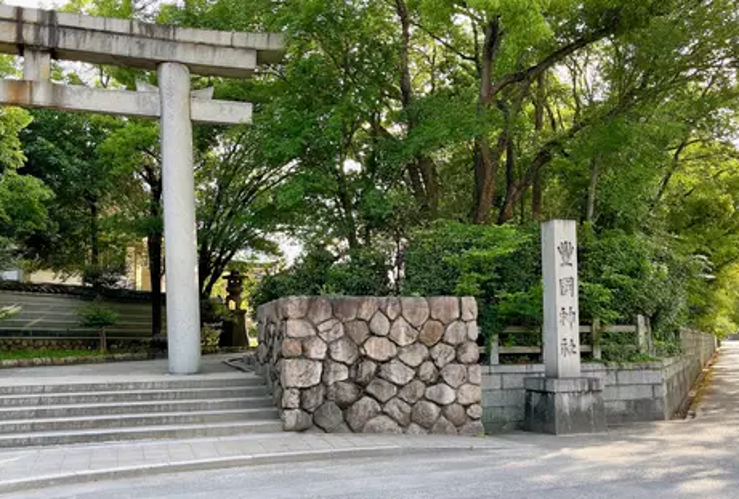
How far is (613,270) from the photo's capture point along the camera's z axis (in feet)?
43.0

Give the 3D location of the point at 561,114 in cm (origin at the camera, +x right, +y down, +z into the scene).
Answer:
(611, -428, 2148)

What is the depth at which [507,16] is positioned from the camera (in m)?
10.9

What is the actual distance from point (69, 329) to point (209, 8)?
12804mm

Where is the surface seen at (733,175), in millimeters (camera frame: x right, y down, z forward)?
(13311, -2694, 24468)

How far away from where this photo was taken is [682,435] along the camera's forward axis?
10.3 metres

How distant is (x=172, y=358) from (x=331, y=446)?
5057 millimetres

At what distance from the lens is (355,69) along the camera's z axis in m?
15.1

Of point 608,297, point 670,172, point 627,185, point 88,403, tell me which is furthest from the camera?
point 670,172

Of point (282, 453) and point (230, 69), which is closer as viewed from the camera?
point (282, 453)

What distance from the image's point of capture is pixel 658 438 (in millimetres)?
9999

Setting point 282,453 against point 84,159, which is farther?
point 84,159

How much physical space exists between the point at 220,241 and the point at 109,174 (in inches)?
161

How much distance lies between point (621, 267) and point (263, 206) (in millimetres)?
8271

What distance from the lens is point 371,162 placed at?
49.8ft

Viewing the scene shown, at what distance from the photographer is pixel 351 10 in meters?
14.1

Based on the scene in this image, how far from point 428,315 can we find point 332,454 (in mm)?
2800

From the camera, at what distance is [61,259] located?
24.9m

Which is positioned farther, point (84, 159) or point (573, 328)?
point (84, 159)

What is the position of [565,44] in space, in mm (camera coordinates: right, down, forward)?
(4208, -4415, 14521)

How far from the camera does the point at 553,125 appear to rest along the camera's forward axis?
65.8ft

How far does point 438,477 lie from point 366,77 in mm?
9953

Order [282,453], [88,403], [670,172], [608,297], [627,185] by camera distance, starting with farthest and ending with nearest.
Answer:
[670,172], [627,185], [608,297], [88,403], [282,453]
